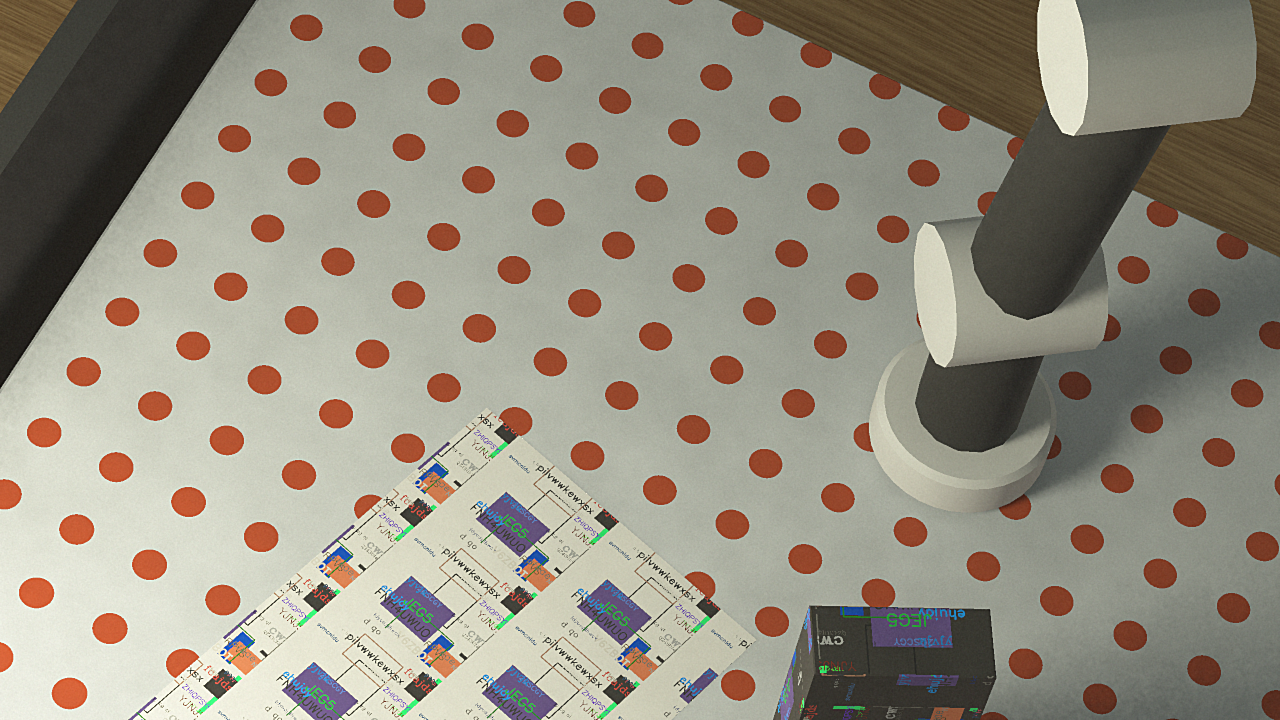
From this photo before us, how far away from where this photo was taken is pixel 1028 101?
390.1 centimetres

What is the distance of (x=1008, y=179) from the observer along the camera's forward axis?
2.592 m

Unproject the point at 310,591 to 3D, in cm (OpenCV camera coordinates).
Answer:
(-18.5, 13.0, 275.0)

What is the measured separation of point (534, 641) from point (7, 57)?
1203 mm

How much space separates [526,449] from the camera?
281.5 cm

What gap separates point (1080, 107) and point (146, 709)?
650mm

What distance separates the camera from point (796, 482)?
2.826 metres

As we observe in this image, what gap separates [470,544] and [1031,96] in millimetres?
1238

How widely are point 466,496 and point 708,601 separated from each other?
151 mm

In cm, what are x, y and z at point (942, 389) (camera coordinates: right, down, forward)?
(17.1, 1.7, 277.4)

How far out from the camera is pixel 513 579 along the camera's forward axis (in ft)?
9.088

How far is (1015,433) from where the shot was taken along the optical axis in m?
2.820

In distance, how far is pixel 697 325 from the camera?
9.428 ft

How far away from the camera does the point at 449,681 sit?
273.2 cm

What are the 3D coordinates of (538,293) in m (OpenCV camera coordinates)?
(-0.059, -0.039, 2.872)

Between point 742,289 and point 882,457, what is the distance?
0.141m

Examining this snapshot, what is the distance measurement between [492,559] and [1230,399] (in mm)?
456

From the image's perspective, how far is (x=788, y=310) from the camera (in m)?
2.887
